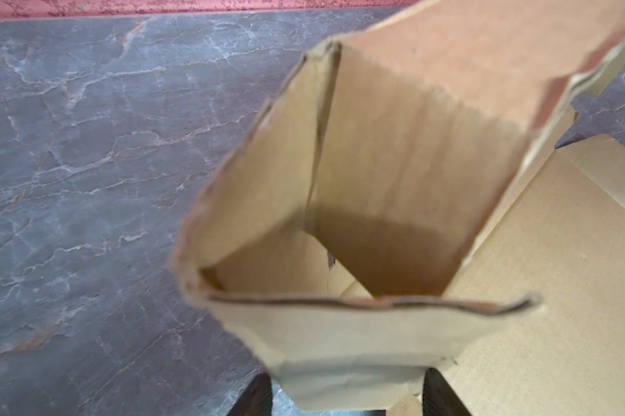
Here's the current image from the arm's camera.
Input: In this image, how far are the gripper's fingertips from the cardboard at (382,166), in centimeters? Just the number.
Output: 6.7
